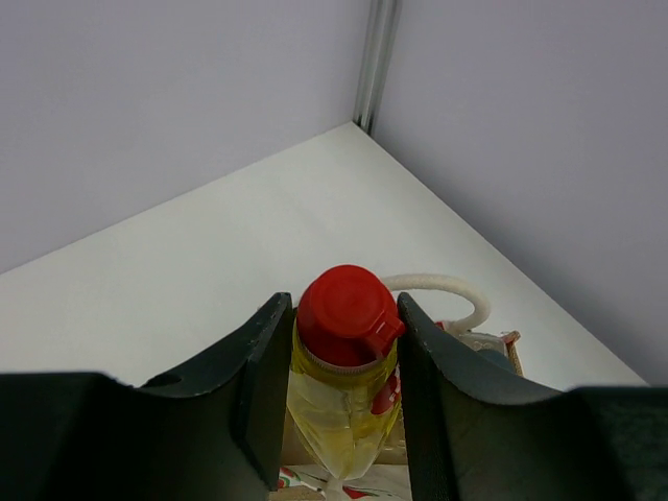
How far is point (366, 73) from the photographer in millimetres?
640

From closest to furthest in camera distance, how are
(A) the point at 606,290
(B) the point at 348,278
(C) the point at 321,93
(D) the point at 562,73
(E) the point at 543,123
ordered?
(B) the point at 348,278
(D) the point at 562,73
(E) the point at 543,123
(A) the point at 606,290
(C) the point at 321,93

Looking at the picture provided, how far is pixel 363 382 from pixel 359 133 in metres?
0.62

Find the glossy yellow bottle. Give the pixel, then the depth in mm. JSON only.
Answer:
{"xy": [339, 412], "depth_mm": 146}

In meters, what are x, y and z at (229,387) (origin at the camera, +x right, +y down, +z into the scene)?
(-0.019, 0.023, 0.069)

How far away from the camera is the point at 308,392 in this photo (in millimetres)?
144

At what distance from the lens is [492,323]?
0.52 meters

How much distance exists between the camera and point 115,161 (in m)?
0.47

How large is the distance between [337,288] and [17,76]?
400 millimetres

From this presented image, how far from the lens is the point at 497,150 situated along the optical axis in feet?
1.79

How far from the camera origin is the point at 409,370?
10.7cm

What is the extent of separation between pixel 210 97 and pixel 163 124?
0.215 ft

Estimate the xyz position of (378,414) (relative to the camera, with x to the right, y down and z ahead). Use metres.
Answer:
(0.014, 0.061, 0.151)

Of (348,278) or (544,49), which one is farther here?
(544,49)

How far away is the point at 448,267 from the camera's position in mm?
563

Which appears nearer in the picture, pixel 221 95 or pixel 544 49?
pixel 544 49

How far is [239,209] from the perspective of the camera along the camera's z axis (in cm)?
58.2

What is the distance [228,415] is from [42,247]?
21.73 inches
